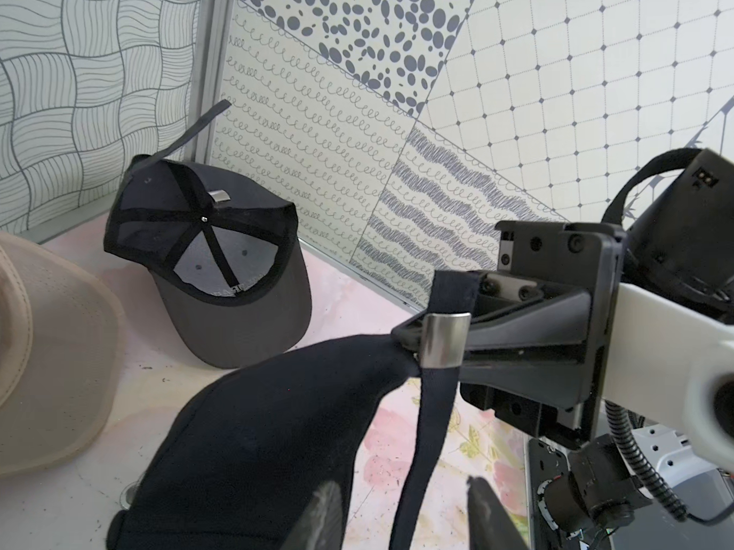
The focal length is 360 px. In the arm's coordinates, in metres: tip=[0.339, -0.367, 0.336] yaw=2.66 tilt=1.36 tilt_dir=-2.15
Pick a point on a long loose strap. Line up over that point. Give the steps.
Long loose strap: at (419, 456)
Where the gripper would land: below the picture
Gap right in the picture ≈ 0.017 m
Gap up in the picture ≈ 0.024 m
Picture right, in the arm's axes = (cos(yaw), sin(yaw)) = (cos(2.66), sin(2.66)) = (-0.886, 0.463)
Picture up, in the arm's axes = (-sin(yaw), cos(yaw)) = (-0.463, -0.886)
Move = gap right × picture right + gap up × picture up = 0.017 × (-0.886, 0.463) + 0.024 × (-0.463, -0.886) = (-0.026, -0.013) m
New position = tip + move = (0.339, -0.367) + (-0.026, -0.013) = (0.313, -0.380) m
Length of the move = √((-0.026)² + (-0.013)²) = 0.029 m
Lined up already (within 0.02 m)? 0.029 ≥ 0.02, so no
